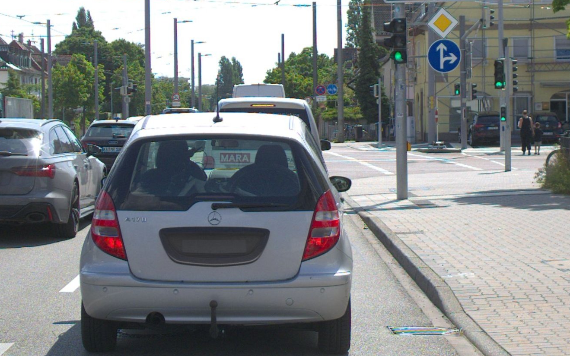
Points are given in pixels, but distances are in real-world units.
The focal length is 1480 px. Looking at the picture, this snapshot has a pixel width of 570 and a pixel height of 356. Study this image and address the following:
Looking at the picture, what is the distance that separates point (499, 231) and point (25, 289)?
6.89m

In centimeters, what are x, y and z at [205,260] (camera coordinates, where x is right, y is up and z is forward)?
(-48, -49, 890)

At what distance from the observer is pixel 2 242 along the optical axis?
17.6 meters

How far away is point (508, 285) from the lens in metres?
12.7

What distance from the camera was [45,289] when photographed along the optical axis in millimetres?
13145

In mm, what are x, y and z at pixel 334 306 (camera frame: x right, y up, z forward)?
(298, -764, 8895)

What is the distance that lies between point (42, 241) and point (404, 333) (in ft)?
25.6

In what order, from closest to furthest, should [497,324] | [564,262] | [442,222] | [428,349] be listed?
[428,349], [497,324], [564,262], [442,222]

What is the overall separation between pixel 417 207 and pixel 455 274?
10.0 m

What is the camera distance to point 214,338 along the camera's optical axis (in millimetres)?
9132

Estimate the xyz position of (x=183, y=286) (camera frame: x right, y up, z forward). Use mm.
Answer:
(-614, -647, 8913)

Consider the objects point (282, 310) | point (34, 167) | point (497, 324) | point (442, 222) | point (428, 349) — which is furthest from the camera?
point (442, 222)

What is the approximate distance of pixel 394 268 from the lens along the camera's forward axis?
1537 centimetres

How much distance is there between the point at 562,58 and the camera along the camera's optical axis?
78507 millimetres

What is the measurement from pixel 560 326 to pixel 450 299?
1.52m

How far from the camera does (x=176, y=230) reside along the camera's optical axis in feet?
29.2

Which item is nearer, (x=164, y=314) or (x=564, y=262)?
(x=164, y=314)

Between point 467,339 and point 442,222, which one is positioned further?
point 442,222

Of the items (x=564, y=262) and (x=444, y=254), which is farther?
(x=444, y=254)

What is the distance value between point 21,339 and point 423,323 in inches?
122

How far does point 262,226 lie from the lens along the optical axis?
8907 mm

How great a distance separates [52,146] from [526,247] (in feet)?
18.7

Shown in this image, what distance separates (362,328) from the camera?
1101cm
